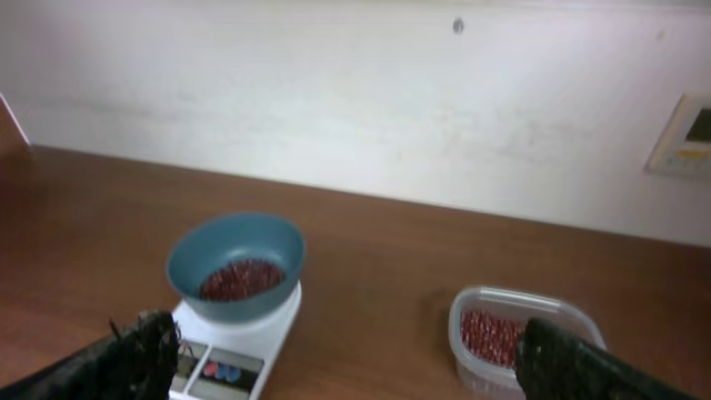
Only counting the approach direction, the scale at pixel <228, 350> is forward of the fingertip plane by 24.1 centimeters.
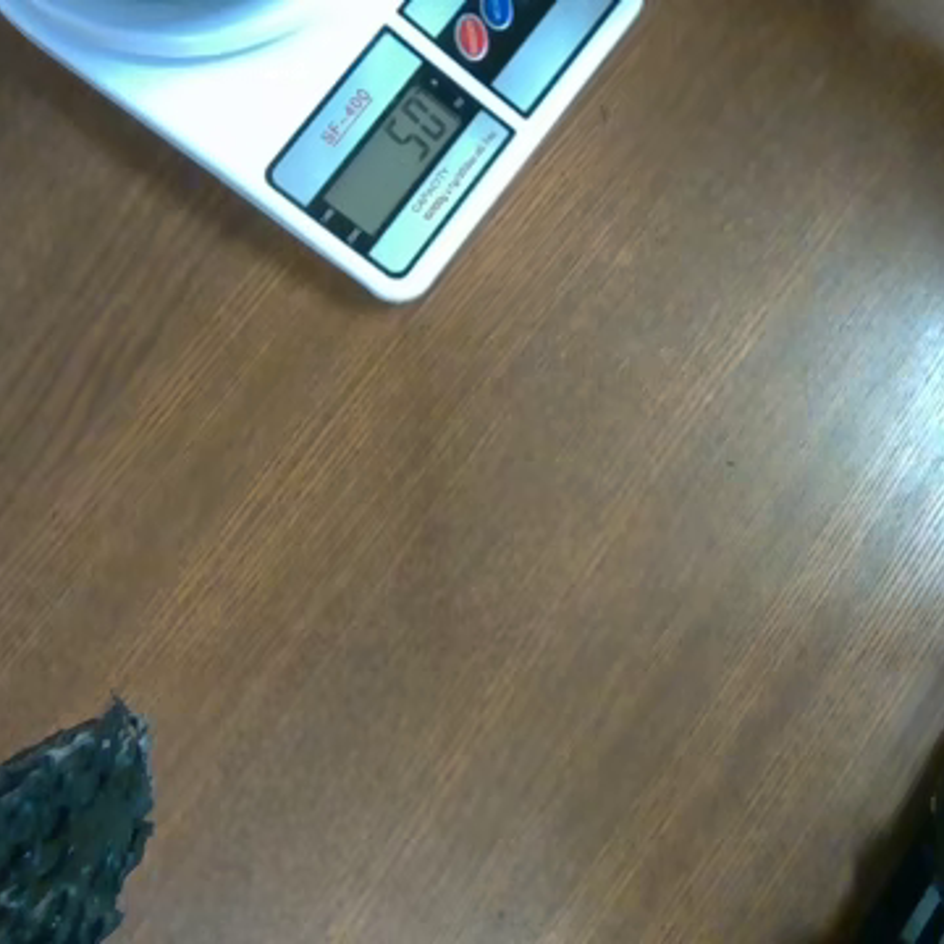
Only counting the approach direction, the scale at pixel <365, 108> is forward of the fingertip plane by 23.9 centimeters.
